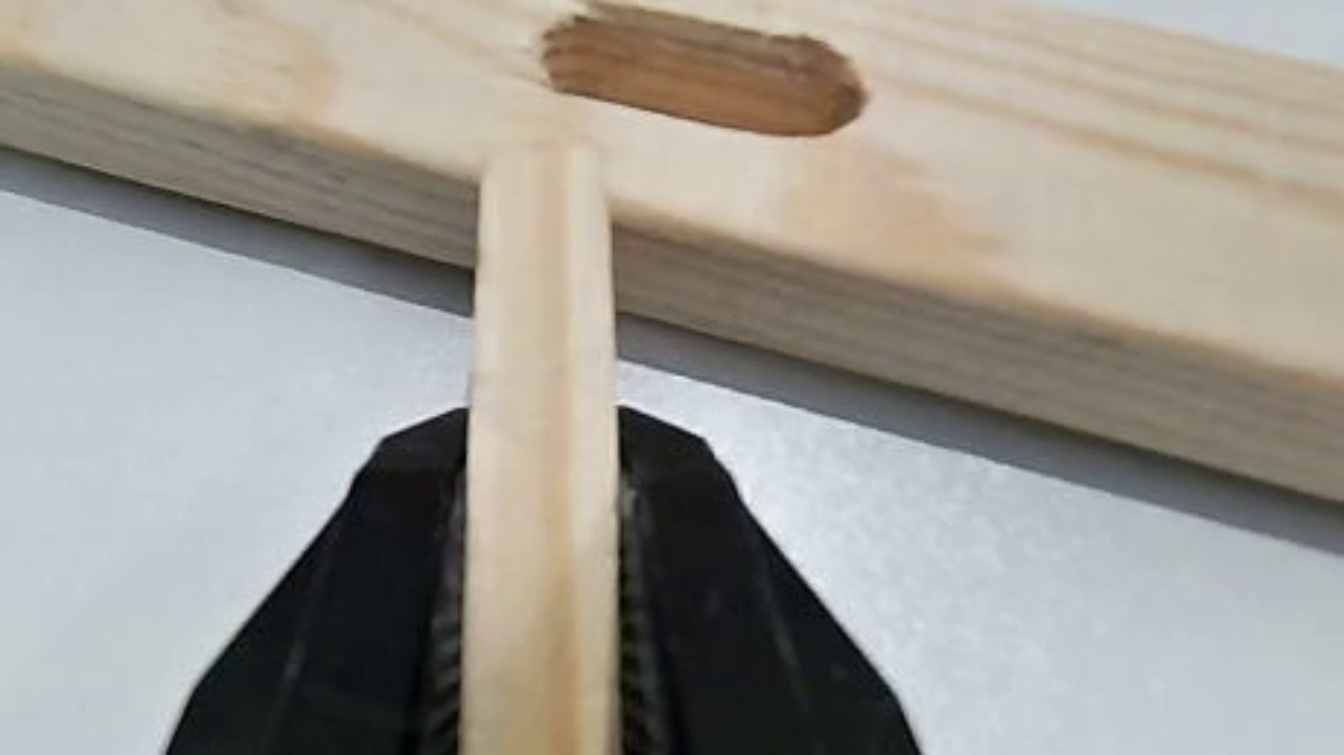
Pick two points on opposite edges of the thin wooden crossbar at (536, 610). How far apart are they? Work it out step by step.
Real size ~ 1.2 cm
Opposite edges: (462, 610), (616, 610)
Size in the image = 616 - 462 = 154 px
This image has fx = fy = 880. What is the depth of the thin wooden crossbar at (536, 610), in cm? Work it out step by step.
Distance from the camera = focal length * real size / size in the image = 880 * 1.2 / 154 = 6.9 cm
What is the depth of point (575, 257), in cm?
8.1
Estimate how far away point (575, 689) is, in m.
0.065
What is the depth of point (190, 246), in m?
0.118
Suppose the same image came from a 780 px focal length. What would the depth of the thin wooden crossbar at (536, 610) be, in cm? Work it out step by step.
Distance from the camera = focal length * real size / size in the image = 780 * 1.2 / 154 = 6.1 cm
